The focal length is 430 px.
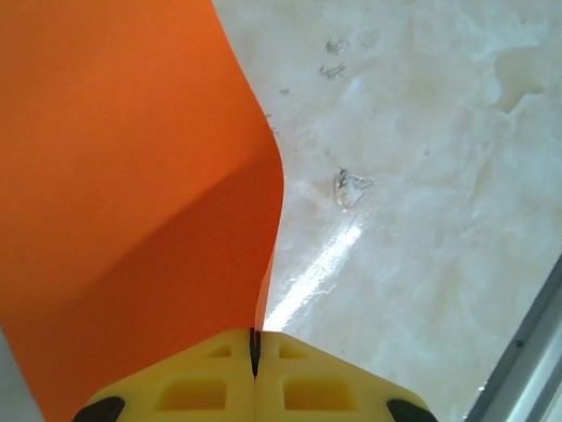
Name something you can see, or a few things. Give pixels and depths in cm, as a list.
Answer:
- metal strip (550, 348): 20.2 cm
- sheet (98, 152): 12.4 cm

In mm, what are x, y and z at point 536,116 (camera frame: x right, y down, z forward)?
(124, -46, 212)

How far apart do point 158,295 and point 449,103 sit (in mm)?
148

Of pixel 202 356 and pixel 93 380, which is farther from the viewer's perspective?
pixel 93 380

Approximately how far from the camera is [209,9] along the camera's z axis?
0.147 meters

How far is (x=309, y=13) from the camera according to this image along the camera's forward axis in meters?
0.166

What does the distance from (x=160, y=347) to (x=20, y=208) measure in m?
0.058

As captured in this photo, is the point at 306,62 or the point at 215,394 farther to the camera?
the point at 306,62

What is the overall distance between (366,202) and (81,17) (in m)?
0.119

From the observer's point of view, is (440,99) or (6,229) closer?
(6,229)

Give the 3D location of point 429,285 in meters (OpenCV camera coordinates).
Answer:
(0.060, 0.031, 0.179)

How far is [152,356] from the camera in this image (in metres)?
0.127

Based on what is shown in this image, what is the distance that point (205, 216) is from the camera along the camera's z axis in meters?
0.136

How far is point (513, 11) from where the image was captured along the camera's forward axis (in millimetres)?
211

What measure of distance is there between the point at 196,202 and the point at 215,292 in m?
0.029

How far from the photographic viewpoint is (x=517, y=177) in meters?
0.203

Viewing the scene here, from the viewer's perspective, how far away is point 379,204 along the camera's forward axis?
0.172 m

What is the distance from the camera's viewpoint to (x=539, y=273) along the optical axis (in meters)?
0.204
